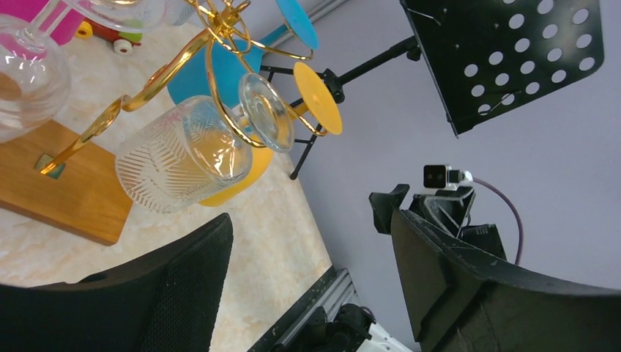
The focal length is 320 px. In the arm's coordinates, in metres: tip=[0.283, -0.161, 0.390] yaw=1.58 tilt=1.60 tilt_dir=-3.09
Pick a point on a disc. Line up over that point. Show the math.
Disc: pixel (315, 94)
Spot straight below the gripper: (6, 349)
Gap right in the picture ≈ 0.033 m
Gap up in the picture ≈ 0.167 m
Picture right, in the arm's axes = (cos(yaw), sin(yaw)) = (cos(1.58), sin(1.58)) = (-0.009, 1.000)
Picture up, in the arm's axes = (-sin(yaw), cos(yaw)) = (-1.000, -0.009)
Move = gap right · picture right + gap up · picture up = 0.033 · (-0.009, 1.000) + 0.167 · (-1.000, -0.009) = (-0.167, 0.031) m
Goal = tip + move = (0.283, -0.161) + (-0.167, 0.031) = (0.116, -0.130) m
Length of the move = √((-0.167)² + 0.031²) = 0.170 m
Lined up to begin with (within 0.02 m)? 0.170 ≥ 0.02, so no
